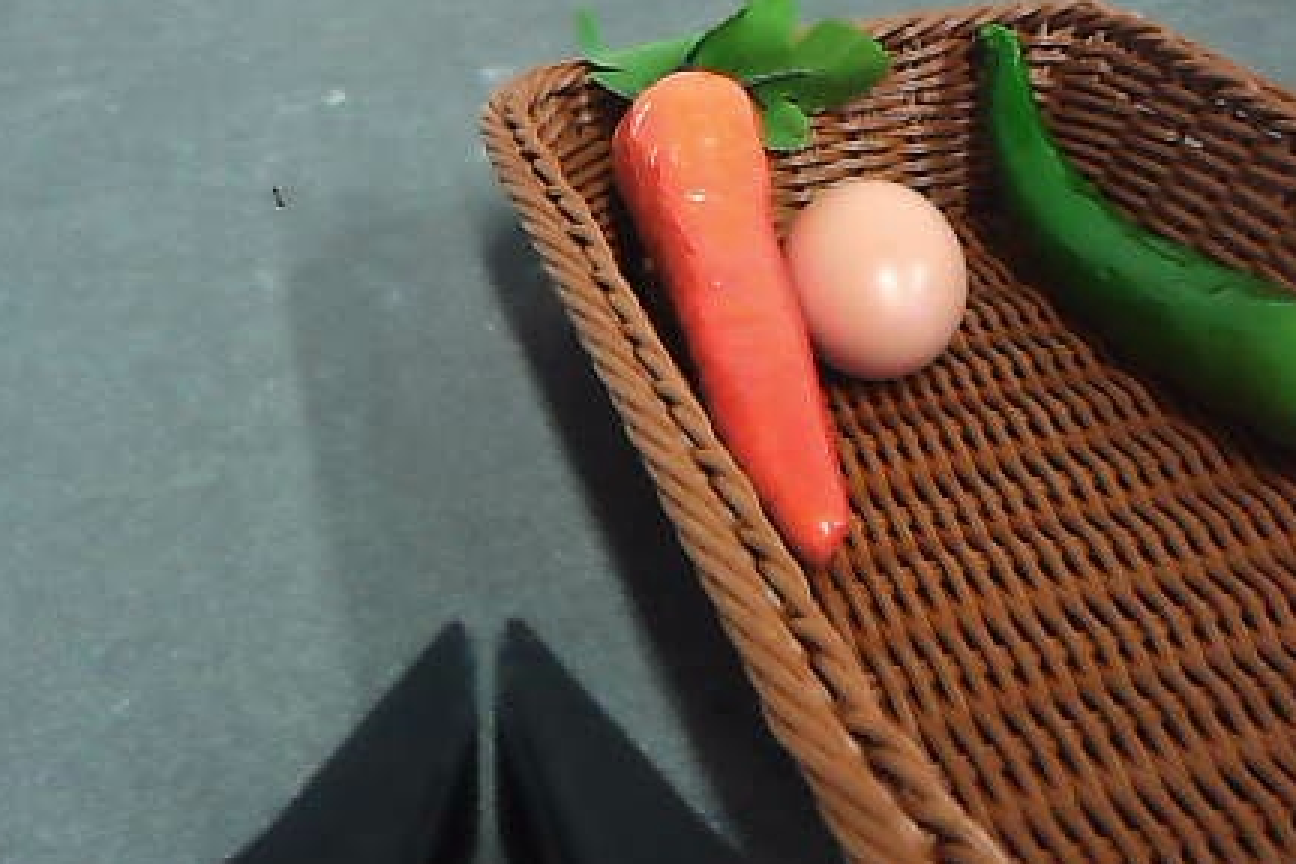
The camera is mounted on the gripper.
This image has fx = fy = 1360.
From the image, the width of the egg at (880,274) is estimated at 4.1 centimetres.
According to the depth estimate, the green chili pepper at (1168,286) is 32.6 centimetres from the camera.
